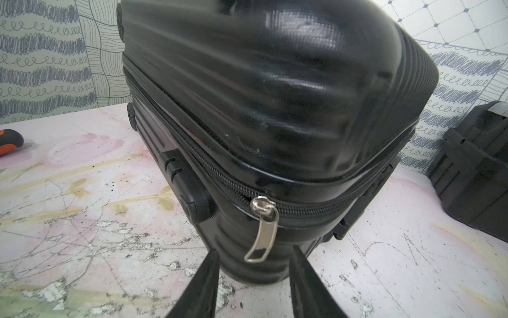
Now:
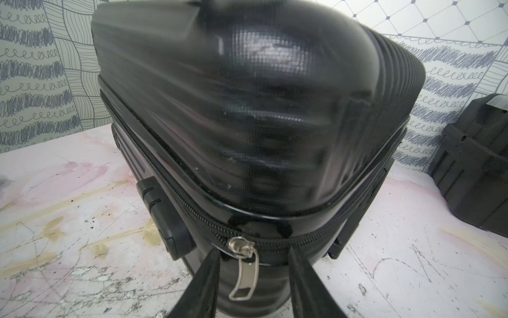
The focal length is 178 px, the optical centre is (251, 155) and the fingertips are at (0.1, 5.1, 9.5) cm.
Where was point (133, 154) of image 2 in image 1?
[153, 130]
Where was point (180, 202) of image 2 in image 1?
[206, 167]
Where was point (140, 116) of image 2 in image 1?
[168, 91]
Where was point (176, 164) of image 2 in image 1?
[205, 133]
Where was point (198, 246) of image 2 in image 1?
[220, 209]
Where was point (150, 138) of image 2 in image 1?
[177, 111]
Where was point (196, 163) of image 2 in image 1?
[227, 130]
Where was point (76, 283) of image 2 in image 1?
[100, 233]
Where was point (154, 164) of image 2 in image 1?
[181, 135]
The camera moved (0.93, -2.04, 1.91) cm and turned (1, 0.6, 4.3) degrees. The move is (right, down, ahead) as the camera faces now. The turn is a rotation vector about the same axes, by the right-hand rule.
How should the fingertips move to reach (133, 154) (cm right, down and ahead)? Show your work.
Match in image 1: (153, 130)
Lens distortion: small, but non-square pixels can throw off triangulation
Estimated depth ≈ 21.1 cm
Right of the camera = (x - centre x) * depth / focal length = (133 - 251) * 21.1 / 178 = -14.0 cm
Down from the camera = (y - centre y) * depth / focal length = (154 - 155) * 21.1 / 178 = -0.1 cm
Offset = (right, down, depth) - fingertips = (-14.0, -0.1, 21.1) - (0.1, 5.1, 9.5) = (-14.1, -5.2, 11.6) cm
Would the fingertips close on that exact spot? no
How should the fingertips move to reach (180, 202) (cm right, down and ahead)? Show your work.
Match in image 1: (206, 167)
Lens distortion: small, but non-square pixels can throw off triangulation
Estimated depth ≈ 12.1 cm
Right of the camera ≈ -4.9 cm
Down from the camera ≈ 2.9 cm
Offset = (right, down, depth) - fingertips = (-4.9, 2.9, 12.1) - (0.1, 5.1, 9.5) = (-5.0, -2.2, 2.6) cm
Would the fingertips close on that exact spot? no
